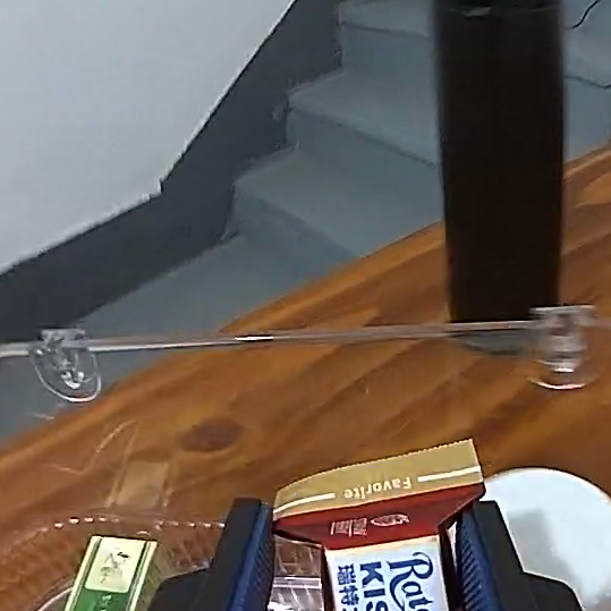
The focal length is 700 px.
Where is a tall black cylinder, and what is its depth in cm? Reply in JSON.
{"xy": [499, 50], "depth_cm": 28.0}
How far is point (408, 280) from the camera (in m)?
0.441
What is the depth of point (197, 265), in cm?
190.4
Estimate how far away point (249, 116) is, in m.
1.844
